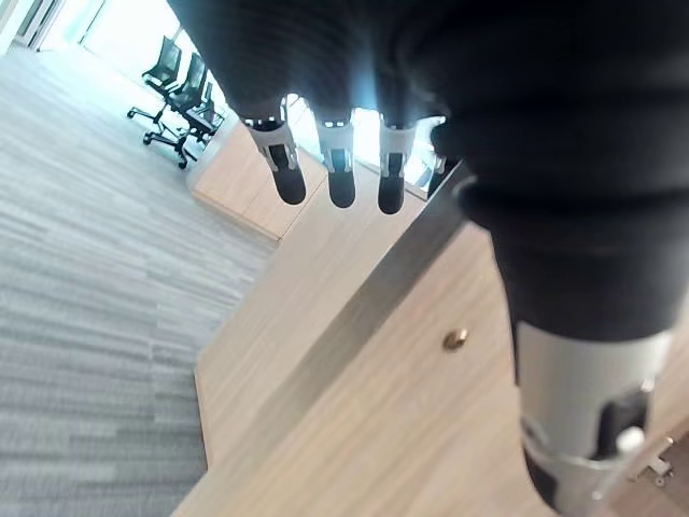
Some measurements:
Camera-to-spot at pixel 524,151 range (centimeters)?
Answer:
5.4 cm
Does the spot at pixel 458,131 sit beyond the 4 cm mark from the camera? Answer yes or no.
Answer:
yes
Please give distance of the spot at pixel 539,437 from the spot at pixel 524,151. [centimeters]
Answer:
7.1 cm
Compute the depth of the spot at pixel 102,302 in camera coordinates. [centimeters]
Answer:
94.9 cm
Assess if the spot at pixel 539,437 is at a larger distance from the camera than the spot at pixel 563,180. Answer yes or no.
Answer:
yes
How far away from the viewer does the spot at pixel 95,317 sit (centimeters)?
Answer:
89.4 cm
